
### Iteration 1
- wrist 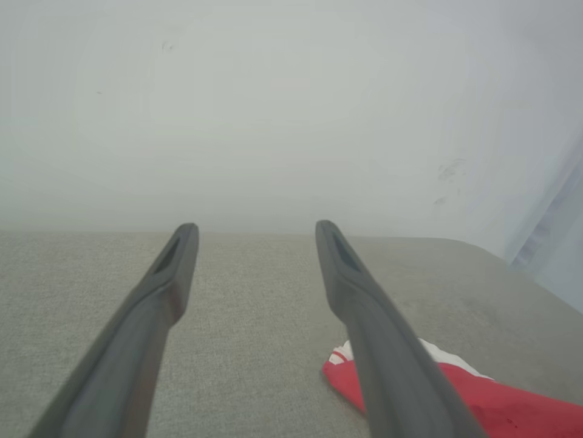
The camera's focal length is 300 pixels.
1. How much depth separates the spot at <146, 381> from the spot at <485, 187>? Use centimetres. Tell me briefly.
Estimated 85.0 cm.
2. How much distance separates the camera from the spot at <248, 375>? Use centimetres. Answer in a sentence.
That's 25.8 cm.

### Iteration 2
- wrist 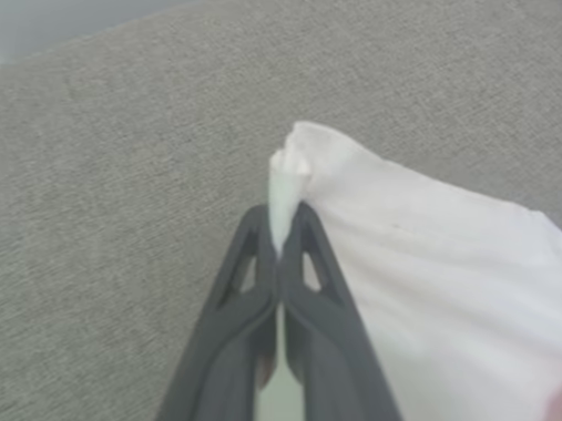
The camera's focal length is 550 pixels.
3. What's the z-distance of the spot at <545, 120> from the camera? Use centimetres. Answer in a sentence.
That's 26.7 cm.
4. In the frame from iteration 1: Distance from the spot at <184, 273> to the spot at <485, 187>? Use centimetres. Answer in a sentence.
It comes to 103.2 cm.

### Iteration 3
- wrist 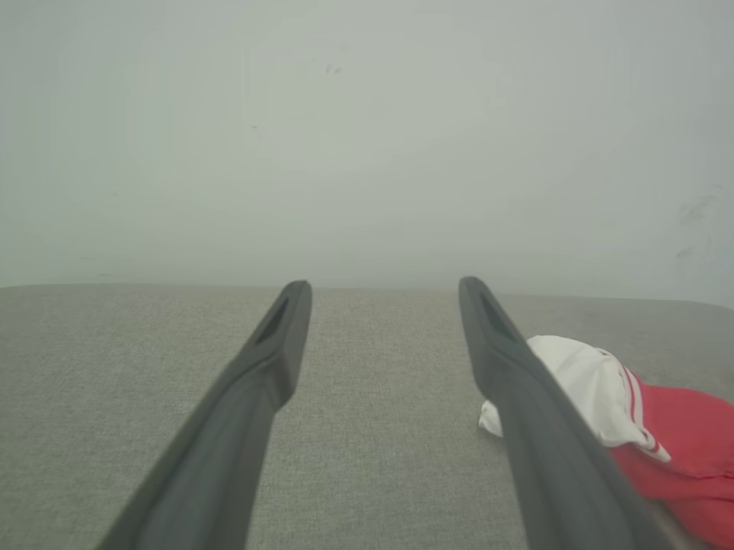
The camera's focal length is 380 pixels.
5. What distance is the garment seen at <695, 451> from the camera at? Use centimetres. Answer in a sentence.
It's about 21.1 cm away.
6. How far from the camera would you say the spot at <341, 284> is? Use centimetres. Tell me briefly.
Roughly 68.4 cm from the viewpoint.
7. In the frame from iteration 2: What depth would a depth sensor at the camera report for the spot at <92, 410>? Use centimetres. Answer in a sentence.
I'd say 19.7 cm.
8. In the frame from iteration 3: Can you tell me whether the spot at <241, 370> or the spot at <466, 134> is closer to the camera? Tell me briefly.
Going with the spot at <241, 370>.
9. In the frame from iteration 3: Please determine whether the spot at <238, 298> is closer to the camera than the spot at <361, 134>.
yes
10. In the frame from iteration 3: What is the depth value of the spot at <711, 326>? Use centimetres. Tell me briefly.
Looks like 46.7 cm.
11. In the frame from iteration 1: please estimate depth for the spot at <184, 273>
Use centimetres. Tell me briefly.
Around 8.6 cm.
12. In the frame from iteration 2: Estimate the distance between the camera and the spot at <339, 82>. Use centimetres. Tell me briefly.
26.8 cm, roughly.
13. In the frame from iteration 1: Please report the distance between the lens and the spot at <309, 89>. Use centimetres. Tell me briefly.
Maybe 58.8 cm.
